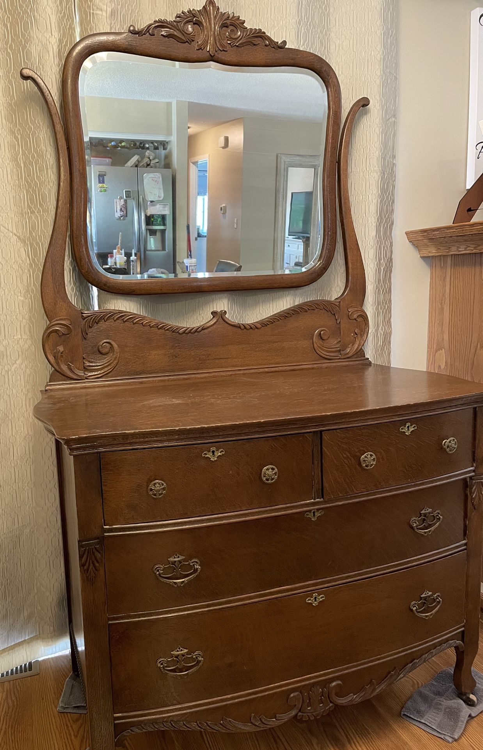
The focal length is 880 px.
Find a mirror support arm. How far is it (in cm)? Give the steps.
Pixel: (56, 261)
Edge pixels: (34, 72), (65, 375)
Apparent size = √((65 − 34)² + (375 − 72)²) = 305 px
True size ≈ 83.0 cm
Distance = focal length × true size ÷ apparent size = 880 × 83.0 ÷ 305 = 239.5 cm
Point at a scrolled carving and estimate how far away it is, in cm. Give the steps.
Pixel: (299, 703)
Edge pixels: (116, 742), (464, 647)
Apparent size = √((464 − 116)² + (742 − 647)²) = 361 px
True size ≈ 89.8 cm
Distance = focal length × true size ÷ apparent size = 880 × 89.8 ÷ 361 = 218.9 cm
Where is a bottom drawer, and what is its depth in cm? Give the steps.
Pixel: (281, 637)
Edge pixels: (113, 675), (464, 595)
Apparent size = √((464 − 113)² + (675 − 595)²) = 360 px
True size ≈ 87.2 cm
Distance = focal length × true size ÷ apparent size = 880 × 87.2 ÷ 360 = 213.2 cm
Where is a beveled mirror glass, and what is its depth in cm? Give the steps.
Pixel: (202, 166)
Edge pixels: (85, 141), (321, 193)
Apparent size = √((321 − 85)² + (193 − 141)²) = 242 px
True size ≈ 68.1 cm
Distance = focal length × true size ÷ apparent size = 880 × 68.1 ÷ 242 = 247.6 cm
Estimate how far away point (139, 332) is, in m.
2.473
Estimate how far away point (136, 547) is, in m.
2.004
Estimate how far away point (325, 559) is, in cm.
216.3
